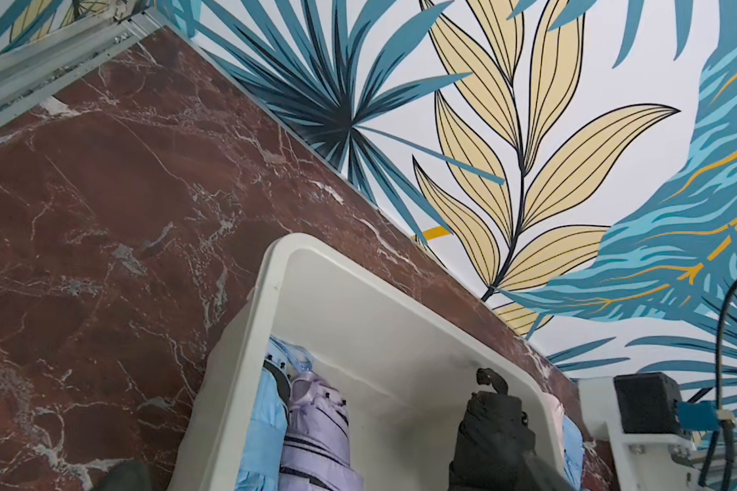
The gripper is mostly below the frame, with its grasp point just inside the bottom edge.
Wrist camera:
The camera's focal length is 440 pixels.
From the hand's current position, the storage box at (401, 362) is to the right.
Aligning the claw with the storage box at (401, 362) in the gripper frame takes 6.5 centimetres to the right and 18.9 centimetres down.
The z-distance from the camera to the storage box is 39.2 centimetres.
